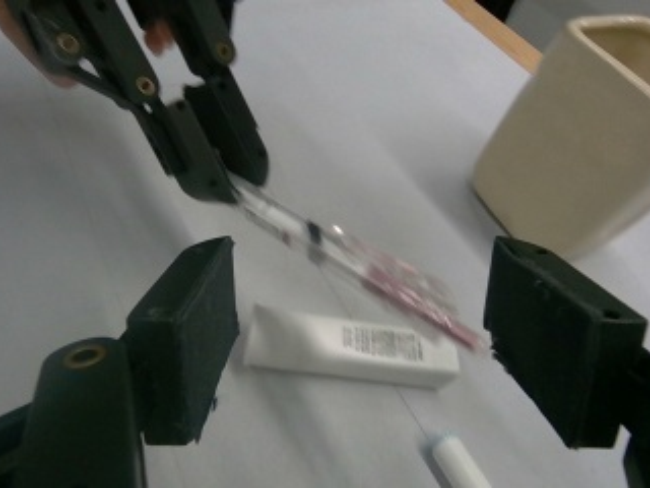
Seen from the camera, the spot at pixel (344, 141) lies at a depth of 28.9 cm.
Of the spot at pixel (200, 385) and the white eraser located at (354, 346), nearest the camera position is the spot at pixel (200, 385).
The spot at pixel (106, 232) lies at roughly 20.7 cm from the camera.
